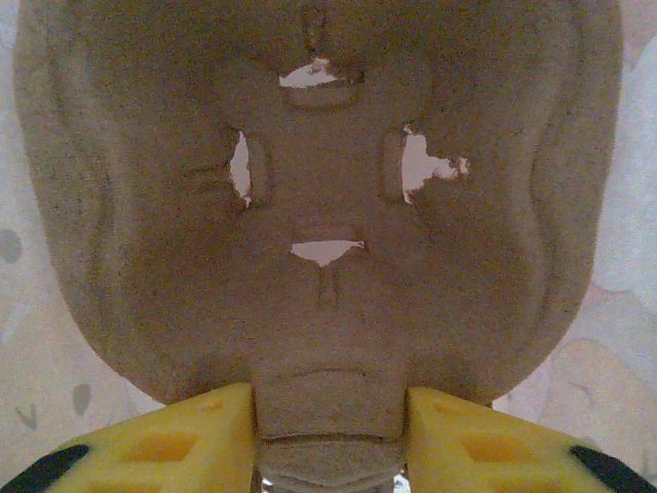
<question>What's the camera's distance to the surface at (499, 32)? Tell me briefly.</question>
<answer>0.079 m, roughly.</answer>
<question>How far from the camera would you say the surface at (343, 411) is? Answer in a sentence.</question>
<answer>Its depth is about 0.080 m.</answer>
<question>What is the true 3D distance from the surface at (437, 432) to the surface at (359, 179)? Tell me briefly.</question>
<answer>Best guess: 0.070 m.</answer>
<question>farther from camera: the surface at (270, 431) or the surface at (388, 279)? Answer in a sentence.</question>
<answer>That's the surface at (388, 279).</answer>
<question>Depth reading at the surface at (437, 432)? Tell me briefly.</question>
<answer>Close to 0.069 m.</answer>
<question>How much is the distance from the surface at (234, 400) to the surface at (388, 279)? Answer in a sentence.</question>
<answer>I'd say 0.049 m.</answer>
